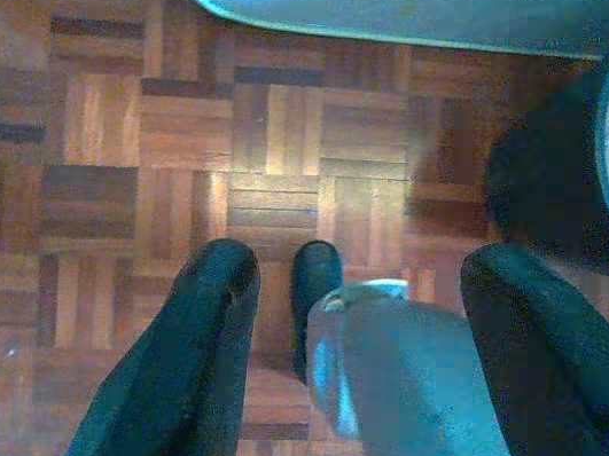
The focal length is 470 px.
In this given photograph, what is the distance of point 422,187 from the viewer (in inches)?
25.54

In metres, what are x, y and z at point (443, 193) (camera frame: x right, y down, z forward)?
(0.195, -0.049, 0.650)

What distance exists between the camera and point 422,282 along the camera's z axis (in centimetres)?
64.5

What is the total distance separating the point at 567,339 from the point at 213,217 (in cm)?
59.2

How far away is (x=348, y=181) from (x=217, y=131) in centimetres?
18.9

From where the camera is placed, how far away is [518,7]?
53.1 centimetres

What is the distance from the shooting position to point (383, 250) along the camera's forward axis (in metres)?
0.644

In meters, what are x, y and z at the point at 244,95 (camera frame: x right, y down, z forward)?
(-0.080, -0.179, 0.640)

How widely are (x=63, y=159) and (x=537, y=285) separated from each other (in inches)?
26.22

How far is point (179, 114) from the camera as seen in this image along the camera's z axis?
636mm

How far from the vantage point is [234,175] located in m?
0.637

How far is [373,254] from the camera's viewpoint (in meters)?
0.642

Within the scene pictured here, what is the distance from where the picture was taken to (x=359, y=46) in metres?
0.646

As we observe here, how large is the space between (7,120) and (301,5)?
40.8 cm

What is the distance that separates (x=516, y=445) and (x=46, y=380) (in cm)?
68.4

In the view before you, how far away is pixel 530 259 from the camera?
8.5 cm

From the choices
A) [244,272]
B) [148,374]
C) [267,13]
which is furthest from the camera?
[267,13]

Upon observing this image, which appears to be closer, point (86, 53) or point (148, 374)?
point (148, 374)

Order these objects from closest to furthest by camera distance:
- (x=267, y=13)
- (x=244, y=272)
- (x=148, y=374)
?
(x=148, y=374)
(x=244, y=272)
(x=267, y=13)

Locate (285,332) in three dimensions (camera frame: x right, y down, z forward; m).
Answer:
(-0.026, 0.142, 0.632)

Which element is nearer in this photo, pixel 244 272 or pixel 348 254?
pixel 244 272

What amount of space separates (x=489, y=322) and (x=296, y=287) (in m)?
0.531
